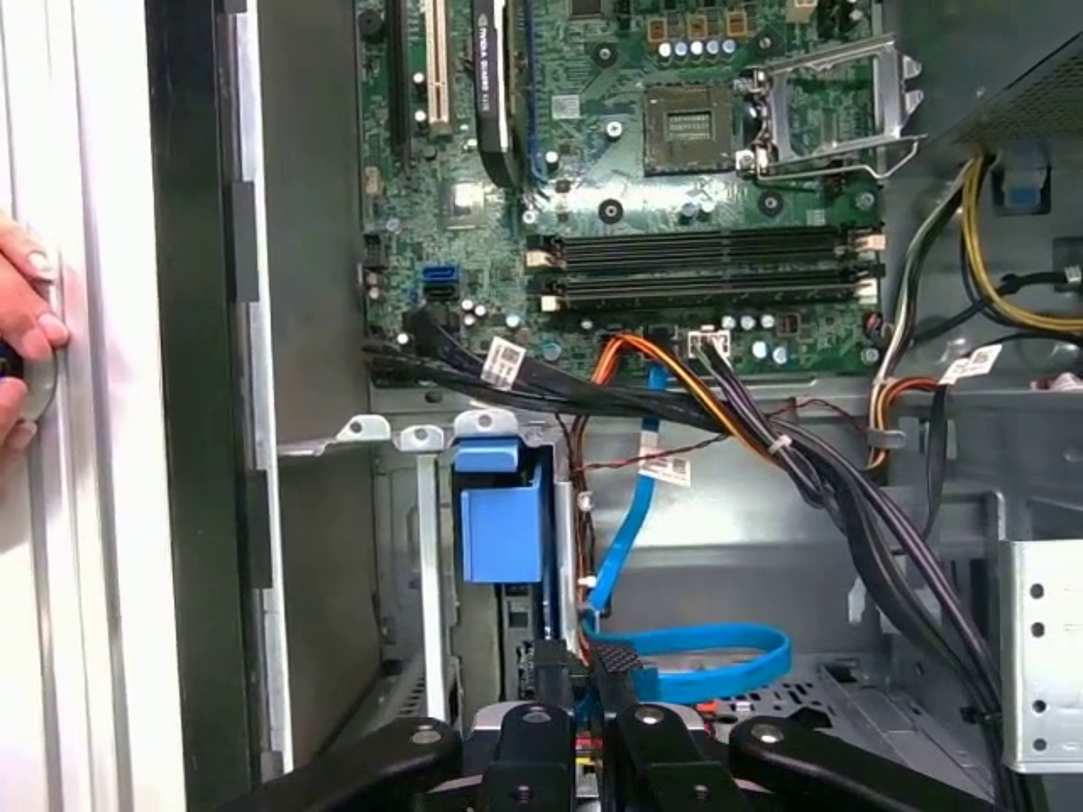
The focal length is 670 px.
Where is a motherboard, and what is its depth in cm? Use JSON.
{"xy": [562, 198], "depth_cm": 32.2}
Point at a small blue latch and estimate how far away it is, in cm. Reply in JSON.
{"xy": [505, 520], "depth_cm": 18.5}
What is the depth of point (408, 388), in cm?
33.5
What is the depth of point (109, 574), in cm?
36.1
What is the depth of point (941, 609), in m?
0.221
